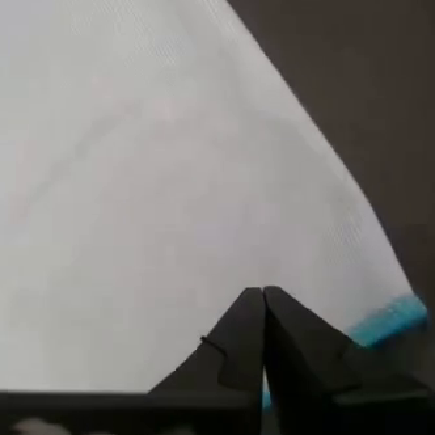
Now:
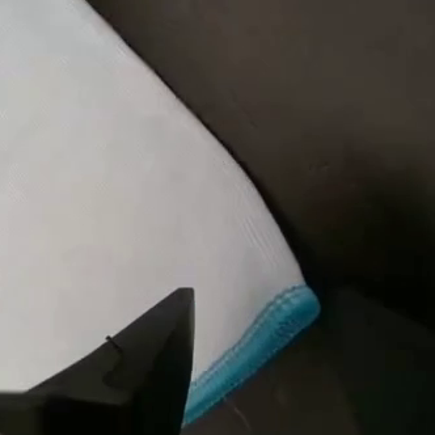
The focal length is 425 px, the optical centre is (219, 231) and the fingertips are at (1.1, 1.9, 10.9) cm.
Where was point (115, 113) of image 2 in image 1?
[236, 111]
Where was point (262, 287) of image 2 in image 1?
[366, 295]
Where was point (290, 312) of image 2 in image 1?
[401, 320]
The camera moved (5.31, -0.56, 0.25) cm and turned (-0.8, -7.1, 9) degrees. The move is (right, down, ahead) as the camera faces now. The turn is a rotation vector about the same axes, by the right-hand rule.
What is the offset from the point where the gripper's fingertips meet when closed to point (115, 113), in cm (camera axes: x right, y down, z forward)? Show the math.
Match in image 1: (236, 111)
Lens distortion: small
With the camera's turn undone = (236, 111) rotated by (0.8, 7.1, -9) degrees = (269, 98)
Disparity in x = 269 - 115 = 154 px
Pixels from centre = 269 - 219 = 50 px
Depth = (focal length · move right - pixels from centre · move ahead) / disparity = (425 · 5.31 - 50 · 0.25) / 154 = (2256.75 - 12.5) / 154 = 2244.25 / 154 = 14.6 cm
Right of the camera = (x - centre x) · depth / focal length = (115 - 219) · 14.6 / 425 = -3.6 cm
Down from the camera = (y - centre y) · depth / focal length = (113 - 231) · 14.6 / 425 = -4.1 cm
From the fingertips = (right, down, depth) - fingertips = (-3.6, -4.1, 14.6) - (1.1, 1.9, 10.9) = (-4.7, -6.0, 3.7) cm
If I closed now, would that point be between the fingertips? no
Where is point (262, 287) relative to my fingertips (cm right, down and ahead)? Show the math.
Match in image 1: (366, 295)
Lens distortion: small
With the camera's turn undone = (366, 295) rotated by (0.8, 7.1, -9) degrees = (436, 263)
Disparity in x = 436 - 262 = 174 px
Pixels from centre = 436 - 219 = 217 px
Depth = (focal length · move right - pixels from centre · move ahead) / disparity = (425 · 5.31 - 217 · 0.25) / 174 = (2256.75 - 54.25) / 174 = 2202.5 / 174 = 12.7 cm
Right of the camera = (x - centre x) · depth / focal length = (262 - 219) · 12.7 / 425 = 1.3 cm
Down from the camera = (y - centre y) · depth / focal length = (287 - 231) · 12.7 / 425 = 1.7 cm
From the fingertips = (right, down, depth) - fingertips = (1.3, 1.7, 12.7) - (1.1, 1.9, 10.9) = (0.2, -0.2, 1.8) cm
If I closed now, would that point be between the fingertips? no
